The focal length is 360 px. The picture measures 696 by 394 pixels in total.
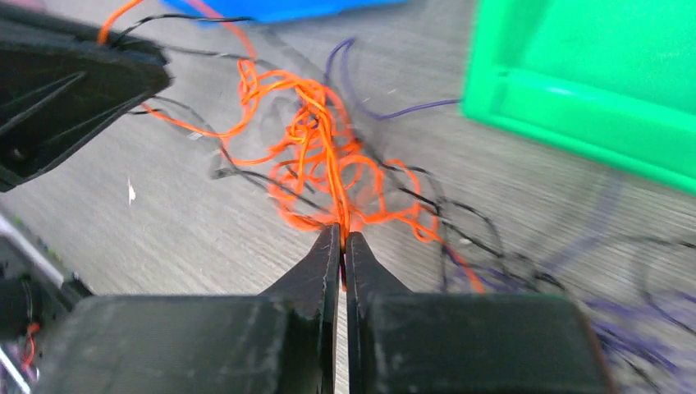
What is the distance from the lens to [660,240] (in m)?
0.155

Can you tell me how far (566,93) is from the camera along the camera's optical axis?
0.134m

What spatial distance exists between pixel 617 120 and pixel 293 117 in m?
0.178

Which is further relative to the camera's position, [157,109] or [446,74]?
[157,109]

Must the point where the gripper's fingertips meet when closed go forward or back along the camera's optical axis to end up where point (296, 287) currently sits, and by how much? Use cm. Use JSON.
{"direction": "back", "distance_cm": 6.4}

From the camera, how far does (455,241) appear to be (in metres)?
0.191

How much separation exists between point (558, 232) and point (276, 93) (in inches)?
7.60

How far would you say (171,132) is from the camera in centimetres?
28.9

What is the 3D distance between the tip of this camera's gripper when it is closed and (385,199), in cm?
6.7

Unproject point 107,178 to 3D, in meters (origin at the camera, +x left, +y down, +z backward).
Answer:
(0.221, -0.018, -0.320)

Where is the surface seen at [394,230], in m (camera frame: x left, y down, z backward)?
(-0.026, 0.018, -0.206)

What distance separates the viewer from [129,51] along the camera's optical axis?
0.161m

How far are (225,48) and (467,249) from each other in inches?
8.99

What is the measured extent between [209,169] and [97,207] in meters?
0.141

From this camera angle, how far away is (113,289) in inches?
12.05

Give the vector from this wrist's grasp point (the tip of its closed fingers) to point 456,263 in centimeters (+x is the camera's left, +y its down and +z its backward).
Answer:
(-6.0, 1.8, -4.1)

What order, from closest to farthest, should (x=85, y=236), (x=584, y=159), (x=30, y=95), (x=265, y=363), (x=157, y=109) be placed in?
(x=265, y=363)
(x=30, y=95)
(x=584, y=159)
(x=157, y=109)
(x=85, y=236)

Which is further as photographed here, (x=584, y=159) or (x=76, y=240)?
(x=76, y=240)

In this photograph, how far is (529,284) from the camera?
175 mm

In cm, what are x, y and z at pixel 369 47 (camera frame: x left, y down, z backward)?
(-1.2, -9.4, -22.0)

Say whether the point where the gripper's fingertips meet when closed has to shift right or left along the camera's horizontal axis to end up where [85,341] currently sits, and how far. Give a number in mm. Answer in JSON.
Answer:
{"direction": "left", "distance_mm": 21}

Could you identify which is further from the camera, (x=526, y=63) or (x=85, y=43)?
(x=526, y=63)

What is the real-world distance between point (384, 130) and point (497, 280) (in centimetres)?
10.4

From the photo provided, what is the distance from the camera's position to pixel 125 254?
0.992 feet

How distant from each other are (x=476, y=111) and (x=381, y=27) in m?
0.096

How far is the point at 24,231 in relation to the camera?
1.224 ft

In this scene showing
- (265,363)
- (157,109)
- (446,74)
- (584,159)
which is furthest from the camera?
(157,109)
